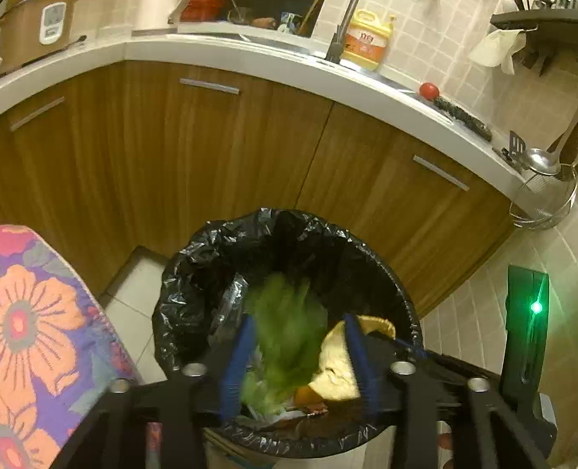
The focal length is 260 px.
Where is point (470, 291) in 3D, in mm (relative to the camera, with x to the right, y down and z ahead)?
(491, 145, 571)

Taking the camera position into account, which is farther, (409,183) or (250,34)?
(250,34)

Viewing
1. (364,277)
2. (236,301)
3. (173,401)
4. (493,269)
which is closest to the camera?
(173,401)

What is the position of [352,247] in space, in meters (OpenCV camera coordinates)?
(0.080, 0.016, 0.321)

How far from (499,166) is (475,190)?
3.16 inches

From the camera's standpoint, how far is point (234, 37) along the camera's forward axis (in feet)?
2.234

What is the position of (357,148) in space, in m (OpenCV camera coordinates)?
(0.131, -0.168, 0.475)

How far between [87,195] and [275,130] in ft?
1.714

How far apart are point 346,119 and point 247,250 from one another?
0.314 metres

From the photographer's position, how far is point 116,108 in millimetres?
508

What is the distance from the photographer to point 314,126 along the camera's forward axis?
0.469 m

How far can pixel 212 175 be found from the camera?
1.993 feet

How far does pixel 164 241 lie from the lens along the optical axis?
2.760 ft

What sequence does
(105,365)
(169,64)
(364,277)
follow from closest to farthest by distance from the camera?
(105,365), (364,277), (169,64)

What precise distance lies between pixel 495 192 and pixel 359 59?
0.628m

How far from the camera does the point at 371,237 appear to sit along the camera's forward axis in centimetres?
60.2

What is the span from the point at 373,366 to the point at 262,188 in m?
0.546

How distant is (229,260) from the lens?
28.5cm

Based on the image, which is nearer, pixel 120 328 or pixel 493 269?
pixel 493 269

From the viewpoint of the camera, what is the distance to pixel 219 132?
0.527 metres

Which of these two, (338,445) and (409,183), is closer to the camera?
(338,445)

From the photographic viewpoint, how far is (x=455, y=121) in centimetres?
56.5

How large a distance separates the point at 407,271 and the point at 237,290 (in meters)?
0.514
